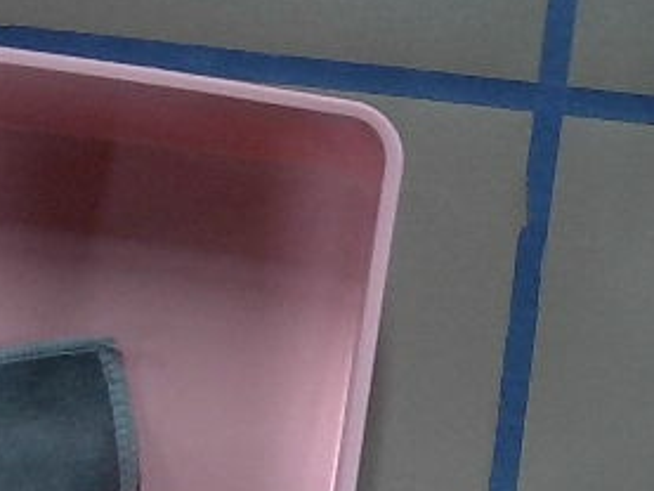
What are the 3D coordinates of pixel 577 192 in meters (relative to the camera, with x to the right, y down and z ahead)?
(0.087, -0.019, 0.375)

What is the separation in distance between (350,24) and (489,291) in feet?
0.343

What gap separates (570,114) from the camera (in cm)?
37.6

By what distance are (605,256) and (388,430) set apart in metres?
0.098

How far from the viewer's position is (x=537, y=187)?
14.83 inches

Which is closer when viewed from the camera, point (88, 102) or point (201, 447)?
point (88, 102)

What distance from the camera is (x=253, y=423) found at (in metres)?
0.384

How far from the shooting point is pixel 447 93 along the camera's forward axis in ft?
1.246

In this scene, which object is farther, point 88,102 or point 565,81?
point 565,81

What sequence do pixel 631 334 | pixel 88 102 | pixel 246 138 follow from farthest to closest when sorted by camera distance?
pixel 631 334 > pixel 246 138 > pixel 88 102

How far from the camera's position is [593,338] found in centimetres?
37.5

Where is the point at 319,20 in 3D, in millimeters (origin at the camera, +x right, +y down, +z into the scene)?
(-2, -78, 384)

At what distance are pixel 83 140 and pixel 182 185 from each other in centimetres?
3.7

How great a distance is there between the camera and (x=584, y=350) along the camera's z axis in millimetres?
375

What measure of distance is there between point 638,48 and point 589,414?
129mm

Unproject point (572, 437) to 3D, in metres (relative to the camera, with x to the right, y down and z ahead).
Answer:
(0.086, 0.067, 0.375)

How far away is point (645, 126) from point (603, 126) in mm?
15

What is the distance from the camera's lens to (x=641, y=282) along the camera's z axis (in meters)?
0.373

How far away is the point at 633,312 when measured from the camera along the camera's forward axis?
1.225 feet

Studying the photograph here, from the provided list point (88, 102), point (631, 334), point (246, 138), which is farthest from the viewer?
point (631, 334)

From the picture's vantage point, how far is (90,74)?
288mm
